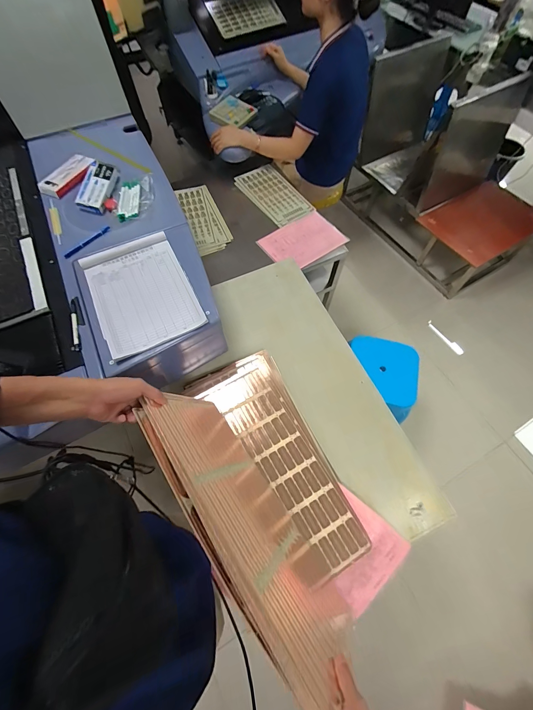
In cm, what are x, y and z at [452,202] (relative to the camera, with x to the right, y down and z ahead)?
(118.7, -97.2, 191.6)

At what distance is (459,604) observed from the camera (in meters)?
1.572

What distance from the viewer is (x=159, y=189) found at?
35.19 inches

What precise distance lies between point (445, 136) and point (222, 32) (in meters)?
1.274

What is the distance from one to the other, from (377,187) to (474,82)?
2.346 ft

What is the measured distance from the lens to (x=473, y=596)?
1.570 metres

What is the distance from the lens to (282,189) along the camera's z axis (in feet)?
4.400

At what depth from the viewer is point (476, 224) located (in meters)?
1.792

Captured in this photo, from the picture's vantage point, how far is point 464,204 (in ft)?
6.243

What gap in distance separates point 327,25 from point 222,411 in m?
1.454

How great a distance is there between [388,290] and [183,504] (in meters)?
2.056

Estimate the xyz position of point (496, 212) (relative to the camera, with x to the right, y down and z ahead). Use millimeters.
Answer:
(1402, -868, 1834)

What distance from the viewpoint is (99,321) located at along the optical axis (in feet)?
2.239

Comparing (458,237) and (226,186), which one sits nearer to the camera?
(226,186)

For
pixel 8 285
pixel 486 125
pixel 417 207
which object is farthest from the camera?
pixel 417 207

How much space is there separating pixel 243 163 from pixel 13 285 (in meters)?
1.089

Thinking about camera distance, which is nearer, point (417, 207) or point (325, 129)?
point (325, 129)

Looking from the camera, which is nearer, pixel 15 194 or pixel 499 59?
pixel 15 194

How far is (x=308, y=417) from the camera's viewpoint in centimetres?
90.4

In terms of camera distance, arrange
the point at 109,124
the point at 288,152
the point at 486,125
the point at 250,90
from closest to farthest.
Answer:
the point at 109,124 < the point at 288,152 < the point at 250,90 < the point at 486,125

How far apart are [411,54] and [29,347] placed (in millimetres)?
2495

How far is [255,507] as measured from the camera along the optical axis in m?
0.695

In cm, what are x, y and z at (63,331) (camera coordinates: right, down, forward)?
(-45.2, -5.2, 67.1)
